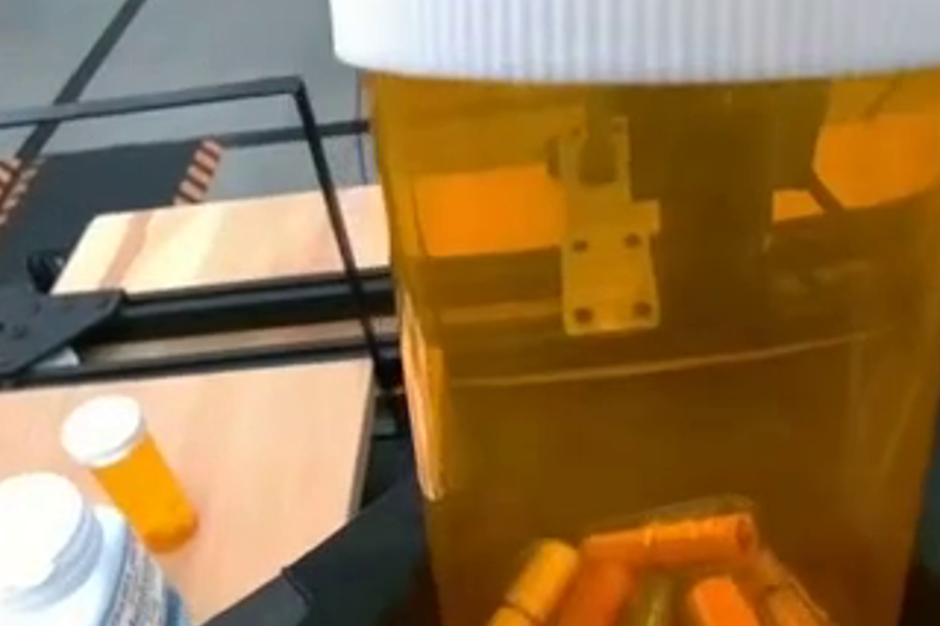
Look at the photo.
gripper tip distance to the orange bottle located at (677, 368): 5 cm
